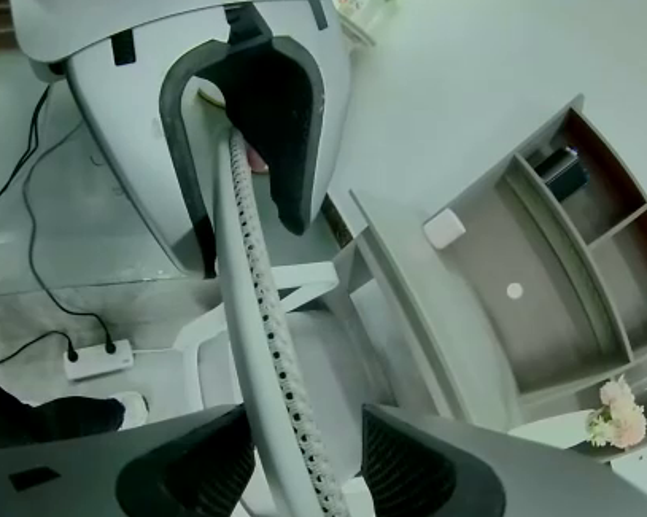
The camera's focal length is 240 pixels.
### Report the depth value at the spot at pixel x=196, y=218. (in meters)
~0.083 meters

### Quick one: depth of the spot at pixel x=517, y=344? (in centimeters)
~62.1 centimeters

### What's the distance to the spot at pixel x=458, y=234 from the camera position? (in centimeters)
~63.7 centimeters

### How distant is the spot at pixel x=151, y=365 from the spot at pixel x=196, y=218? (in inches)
~32.7 inches

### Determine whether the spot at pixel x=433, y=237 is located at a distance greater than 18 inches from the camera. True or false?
true

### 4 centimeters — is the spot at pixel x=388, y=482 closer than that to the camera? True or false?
false

